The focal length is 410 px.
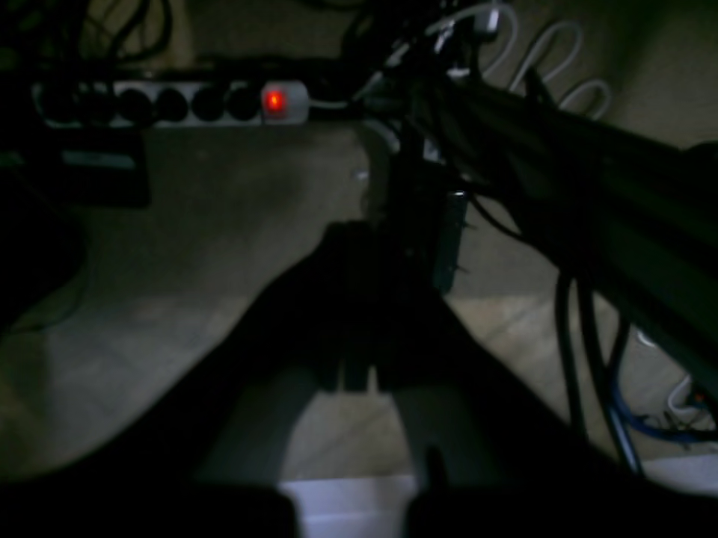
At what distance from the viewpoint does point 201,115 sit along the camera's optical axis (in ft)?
1.538

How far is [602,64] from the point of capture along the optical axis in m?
0.601

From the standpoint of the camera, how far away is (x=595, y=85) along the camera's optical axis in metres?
0.614

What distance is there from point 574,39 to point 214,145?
529 millimetres

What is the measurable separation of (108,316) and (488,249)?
68.8cm

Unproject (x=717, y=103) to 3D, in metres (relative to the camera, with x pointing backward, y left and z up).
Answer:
(-0.646, -0.566, 0.262)

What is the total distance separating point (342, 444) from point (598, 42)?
908 millimetres

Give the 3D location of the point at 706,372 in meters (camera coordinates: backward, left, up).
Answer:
(-0.150, -0.128, -0.038)

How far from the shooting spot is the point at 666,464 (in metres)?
1.251

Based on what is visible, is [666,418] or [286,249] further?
[666,418]

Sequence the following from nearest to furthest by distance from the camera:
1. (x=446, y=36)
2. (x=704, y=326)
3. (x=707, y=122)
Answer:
(x=704, y=326), (x=446, y=36), (x=707, y=122)

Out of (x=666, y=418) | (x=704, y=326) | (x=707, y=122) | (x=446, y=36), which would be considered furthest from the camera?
(x=666, y=418)

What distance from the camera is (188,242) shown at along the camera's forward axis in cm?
63.9

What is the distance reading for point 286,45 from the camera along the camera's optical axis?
1.719ft

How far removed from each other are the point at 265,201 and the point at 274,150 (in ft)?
0.261

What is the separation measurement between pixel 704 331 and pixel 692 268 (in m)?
0.024

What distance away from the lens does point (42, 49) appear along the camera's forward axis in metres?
0.487

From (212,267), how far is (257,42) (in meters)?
0.343

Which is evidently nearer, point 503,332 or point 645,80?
point 645,80

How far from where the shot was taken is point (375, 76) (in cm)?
50.3

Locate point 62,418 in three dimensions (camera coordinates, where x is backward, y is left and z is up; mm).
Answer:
(-796, 597, -302)

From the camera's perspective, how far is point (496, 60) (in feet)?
1.906

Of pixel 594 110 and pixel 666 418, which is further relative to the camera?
pixel 666 418
